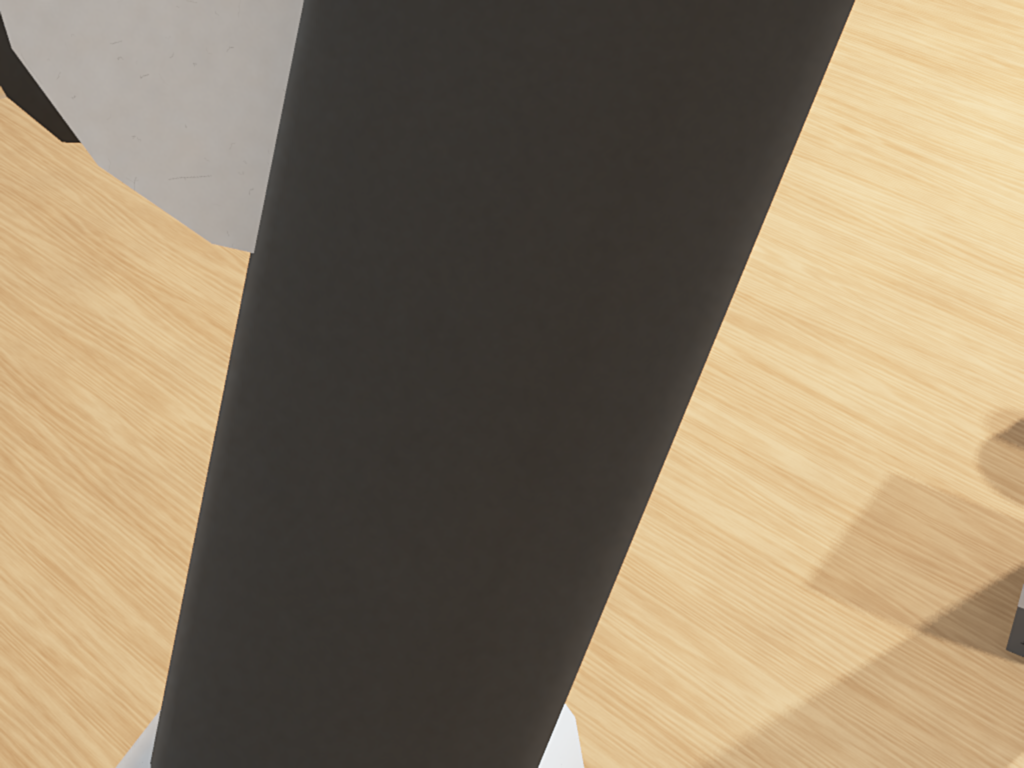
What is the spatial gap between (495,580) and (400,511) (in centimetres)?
2.1

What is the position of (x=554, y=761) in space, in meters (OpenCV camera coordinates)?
(0.010, 0.088, 0.382)

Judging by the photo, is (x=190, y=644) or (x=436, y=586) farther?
(x=190, y=644)

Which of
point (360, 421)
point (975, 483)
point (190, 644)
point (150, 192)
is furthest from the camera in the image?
point (975, 483)

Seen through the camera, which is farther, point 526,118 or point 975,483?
point 975,483

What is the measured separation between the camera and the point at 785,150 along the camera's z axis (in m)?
0.236

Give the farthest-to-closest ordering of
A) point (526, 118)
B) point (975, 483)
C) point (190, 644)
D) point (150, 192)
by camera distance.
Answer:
1. point (975, 483)
2. point (190, 644)
3. point (150, 192)
4. point (526, 118)

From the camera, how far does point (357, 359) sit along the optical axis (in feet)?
0.798

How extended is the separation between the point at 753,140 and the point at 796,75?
1.0 centimetres

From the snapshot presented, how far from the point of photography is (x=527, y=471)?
9.81 inches

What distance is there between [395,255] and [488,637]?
74 millimetres

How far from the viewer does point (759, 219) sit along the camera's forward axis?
24.4cm

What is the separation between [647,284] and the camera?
23.3cm

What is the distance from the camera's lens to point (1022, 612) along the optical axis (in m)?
0.669

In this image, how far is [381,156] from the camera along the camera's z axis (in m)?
0.225

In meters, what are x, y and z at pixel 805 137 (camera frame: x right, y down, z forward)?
(0.199, -0.167, 1.117)

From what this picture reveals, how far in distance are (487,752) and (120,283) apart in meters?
0.658

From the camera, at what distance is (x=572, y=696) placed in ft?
2.126

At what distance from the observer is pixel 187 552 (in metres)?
0.712

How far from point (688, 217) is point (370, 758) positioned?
11.8 cm

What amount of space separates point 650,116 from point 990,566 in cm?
56.4

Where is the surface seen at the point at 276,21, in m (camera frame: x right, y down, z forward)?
(-0.035, -0.054, 0.245)

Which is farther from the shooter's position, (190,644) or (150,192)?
(190,644)
